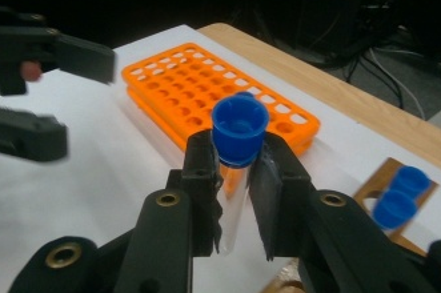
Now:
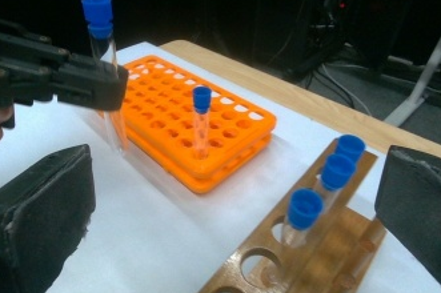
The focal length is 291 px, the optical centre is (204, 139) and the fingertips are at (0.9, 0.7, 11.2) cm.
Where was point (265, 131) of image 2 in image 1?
[308, 136]
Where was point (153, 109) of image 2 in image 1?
[191, 104]
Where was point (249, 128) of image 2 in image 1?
[291, 133]
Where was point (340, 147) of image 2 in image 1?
[398, 181]
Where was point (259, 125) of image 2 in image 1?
[301, 130]
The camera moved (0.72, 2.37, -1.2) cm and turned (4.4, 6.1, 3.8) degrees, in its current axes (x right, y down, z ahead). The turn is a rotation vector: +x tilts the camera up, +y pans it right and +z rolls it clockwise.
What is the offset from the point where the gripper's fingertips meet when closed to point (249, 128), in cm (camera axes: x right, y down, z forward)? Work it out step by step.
In image 1: (291, 133)
Lens distortion: small
With the camera's turn undone = (291, 133) rotated by (-4.4, -6.1, -3.8) degrees = (258, 151)
Shift in y = 151 - 128 = 23 px
Pixels from centre = 151 - 139 = 12 px
Depth = (focal length * move down - pixels from centre * move ahead) / shift = (291 * 2.37 - 12 * (-1.2)) / 23 = (689.67 - (-14.4)) / 23 = 704.07 / 23 = 30.6 cm
Right of the camera = (x - centre x) * depth / focal length = (249 - 204) * 30.6 / 291 = 4.7 cm
Down from the camera = (y - centre y) * depth / focal length = (128 - 139) * 30.6 / 291 = -1.2 cm
From the fingertips = (right, down, depth) - fingertips = (4.7, -1.2, 30.6) - (0.9, 0.7, 11.2) = (3.8, -1.9, 19.4) cm
Between the fingers? no
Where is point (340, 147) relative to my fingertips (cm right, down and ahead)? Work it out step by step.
In image 1: (398, 181)
Lens distortion: small
With the camera's turn undone = (398, 181) rotated by (-4.4, -6.1, -3.8) degrees = (361, 189)
Shift in y = 189 - 147 = 42 px
Pixels from centre = 189 - 139 = 50 px
Depth = (focal length * move down - pixels from centre * move ahead) / shift = (291 * 2.37 - 50 * (-1.2)) / 42 = (689.67 - (-60)) / 42 = 749.67 / 42 = 17.8 cm
Right of the camera = (x - centre x) * depth / focal length = (340 - 204) * 17.8 / 291 = 8.3 cm
Down from the camera = (y - centre y) * depth / focal length = (147 - 139) * 17.8 / 291 = 0.5 cm
From the fingertips = (right, down, depth) - fingertips = (8.3, 0.5, 17.8) - (0.9, 0.7, 11.2) = (7.4, -0.2, 6.6) cm
Between the fingers? no
